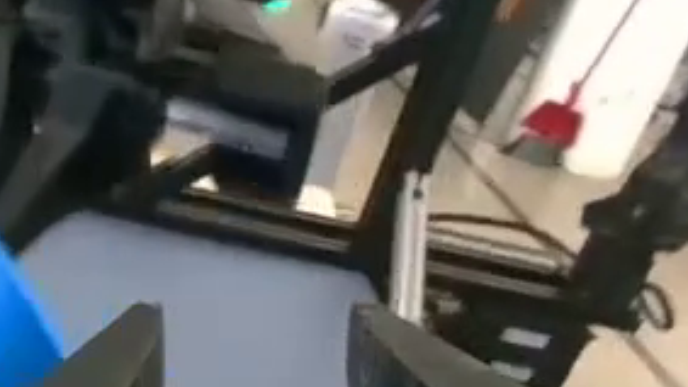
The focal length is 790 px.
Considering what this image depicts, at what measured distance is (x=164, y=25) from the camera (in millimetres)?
254

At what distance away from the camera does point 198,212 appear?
69.7cm

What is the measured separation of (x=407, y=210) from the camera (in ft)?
2.307

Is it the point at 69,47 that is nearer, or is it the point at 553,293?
the point at 69,47

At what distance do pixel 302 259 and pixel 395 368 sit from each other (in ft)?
2.100

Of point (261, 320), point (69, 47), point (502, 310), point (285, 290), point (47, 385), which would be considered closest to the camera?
point (47, 385)

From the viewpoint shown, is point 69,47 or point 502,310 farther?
point 502,310

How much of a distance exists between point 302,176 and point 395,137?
0.436 metres

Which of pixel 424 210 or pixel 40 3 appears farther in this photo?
pixel 424 210

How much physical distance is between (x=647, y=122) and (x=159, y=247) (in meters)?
4.209

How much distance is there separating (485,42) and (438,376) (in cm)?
61.3

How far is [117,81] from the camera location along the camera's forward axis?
249 mm

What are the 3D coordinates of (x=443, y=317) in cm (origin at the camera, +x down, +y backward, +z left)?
(11.7, -77.4, -8.9)

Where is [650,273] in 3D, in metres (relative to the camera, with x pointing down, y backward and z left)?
(0.078, -0.832, -0.289)

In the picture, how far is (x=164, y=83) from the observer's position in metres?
0.261

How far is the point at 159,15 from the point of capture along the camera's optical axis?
0.253 m

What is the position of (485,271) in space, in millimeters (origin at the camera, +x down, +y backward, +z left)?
(74, -791, -129)

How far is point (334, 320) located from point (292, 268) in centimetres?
7.5

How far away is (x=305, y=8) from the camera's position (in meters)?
1.576

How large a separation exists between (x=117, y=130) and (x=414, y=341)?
0.191 m

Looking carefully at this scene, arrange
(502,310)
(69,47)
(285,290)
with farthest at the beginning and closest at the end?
(502,310), (285,290), (69,47)

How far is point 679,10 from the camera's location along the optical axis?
4.257m

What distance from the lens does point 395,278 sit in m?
0.689
